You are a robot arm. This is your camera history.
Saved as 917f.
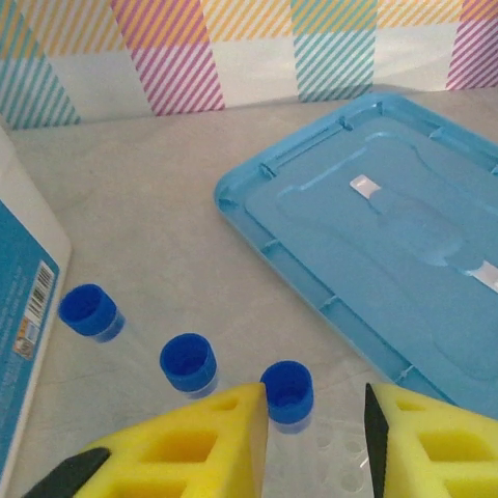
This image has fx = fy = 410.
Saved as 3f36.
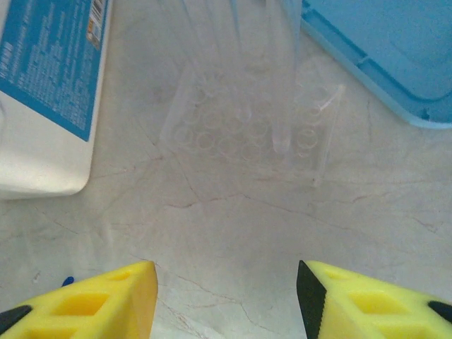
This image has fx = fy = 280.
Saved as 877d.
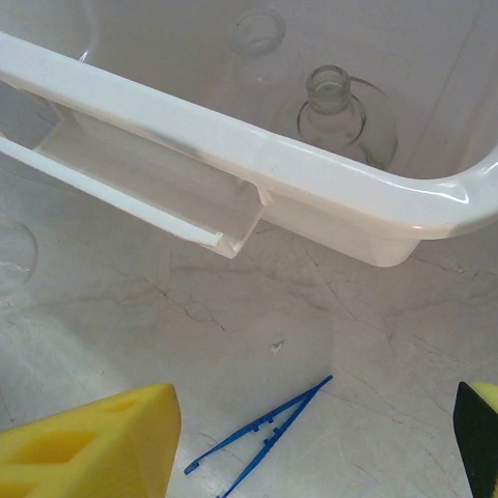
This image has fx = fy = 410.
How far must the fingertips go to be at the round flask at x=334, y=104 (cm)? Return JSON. {"estimate_cm": 15.9}
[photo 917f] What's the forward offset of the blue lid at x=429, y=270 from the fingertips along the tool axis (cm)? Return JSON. {"estimate_cm": 21.6}
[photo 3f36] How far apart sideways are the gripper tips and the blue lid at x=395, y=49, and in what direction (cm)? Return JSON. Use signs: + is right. {"right_cm": 14.7}
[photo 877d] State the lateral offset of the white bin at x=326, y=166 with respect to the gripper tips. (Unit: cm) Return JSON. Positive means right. {"right_cm": 0.2}
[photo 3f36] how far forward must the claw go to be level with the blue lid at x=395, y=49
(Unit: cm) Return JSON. {"estimate_cm": 19.2}
